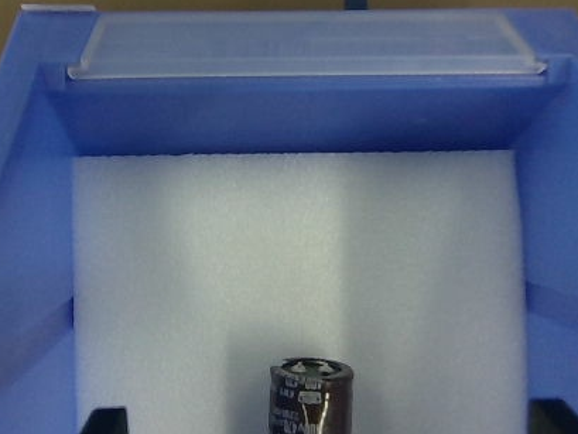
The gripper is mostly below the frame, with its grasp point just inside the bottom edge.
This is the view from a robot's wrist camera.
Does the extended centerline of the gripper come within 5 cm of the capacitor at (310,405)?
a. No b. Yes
b
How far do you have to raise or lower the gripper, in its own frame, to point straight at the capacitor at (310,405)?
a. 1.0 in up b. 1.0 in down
b
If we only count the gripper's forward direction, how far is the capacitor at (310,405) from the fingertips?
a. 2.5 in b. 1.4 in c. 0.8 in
a
